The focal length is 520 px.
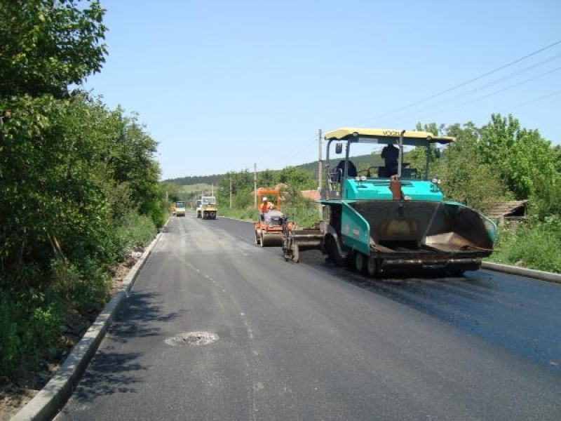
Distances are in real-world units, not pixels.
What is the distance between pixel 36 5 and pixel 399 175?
9.23 meters

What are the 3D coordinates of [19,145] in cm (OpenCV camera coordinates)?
(-219, -55, 442)

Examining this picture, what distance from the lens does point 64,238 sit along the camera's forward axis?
358 inches

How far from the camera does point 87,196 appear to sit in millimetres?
6148

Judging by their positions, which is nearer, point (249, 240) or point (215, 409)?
point (215, 409)

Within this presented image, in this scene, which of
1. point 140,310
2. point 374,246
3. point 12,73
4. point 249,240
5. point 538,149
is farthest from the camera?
point 538,149

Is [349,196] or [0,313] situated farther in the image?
[349,196]

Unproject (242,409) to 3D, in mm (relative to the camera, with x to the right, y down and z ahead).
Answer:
(-317, 1650, 4355)

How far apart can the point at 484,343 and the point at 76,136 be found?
550 centimetres

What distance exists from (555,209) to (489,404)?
44.1 ft

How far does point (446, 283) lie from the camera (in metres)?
10.7

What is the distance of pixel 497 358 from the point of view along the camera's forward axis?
568 cm

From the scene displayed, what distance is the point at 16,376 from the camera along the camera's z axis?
475 centimetres

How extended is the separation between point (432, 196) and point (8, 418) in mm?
10259

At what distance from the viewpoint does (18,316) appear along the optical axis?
5809 millimetres

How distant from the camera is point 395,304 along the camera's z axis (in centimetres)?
869

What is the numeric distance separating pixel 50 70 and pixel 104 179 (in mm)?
10871

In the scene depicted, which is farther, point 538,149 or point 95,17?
point 538,149

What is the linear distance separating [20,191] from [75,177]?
138 cm

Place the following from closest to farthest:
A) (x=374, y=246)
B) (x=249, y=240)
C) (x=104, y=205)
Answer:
(x=104, y=205), (x=374, y=246), (x=249, y=240)

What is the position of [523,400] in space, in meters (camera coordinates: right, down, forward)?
(2.10, 1.64, 4.53)

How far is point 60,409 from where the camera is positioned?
4.42 metres

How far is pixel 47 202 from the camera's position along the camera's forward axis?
5.45 metres
